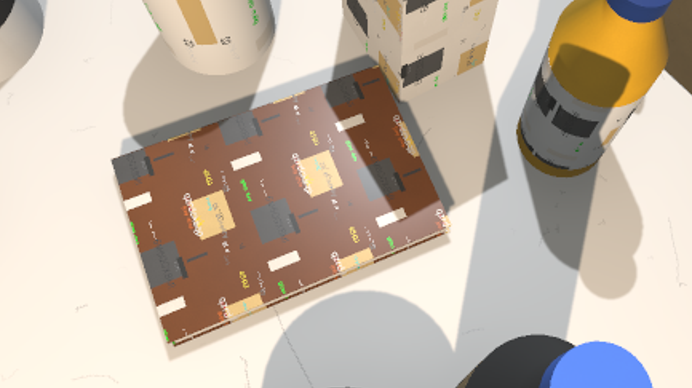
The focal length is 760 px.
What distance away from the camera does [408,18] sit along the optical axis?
395mm

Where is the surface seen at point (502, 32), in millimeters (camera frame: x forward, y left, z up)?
(508, -107, 111)

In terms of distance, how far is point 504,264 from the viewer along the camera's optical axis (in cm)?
45.8

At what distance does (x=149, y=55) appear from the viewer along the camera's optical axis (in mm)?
515

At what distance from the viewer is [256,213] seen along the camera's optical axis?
46.1 cm

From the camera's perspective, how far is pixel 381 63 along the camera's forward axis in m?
0.485

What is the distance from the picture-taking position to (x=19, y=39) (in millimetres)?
500

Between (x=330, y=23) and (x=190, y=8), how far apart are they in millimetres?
117

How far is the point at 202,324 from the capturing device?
0.443 meters

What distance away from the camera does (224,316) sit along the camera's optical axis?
443 mm

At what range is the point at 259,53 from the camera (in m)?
0.498

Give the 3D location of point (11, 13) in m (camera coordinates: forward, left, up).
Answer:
(0.484, 0.199, 0.110)

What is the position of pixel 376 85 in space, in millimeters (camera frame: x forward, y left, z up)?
(484, -19, 69)
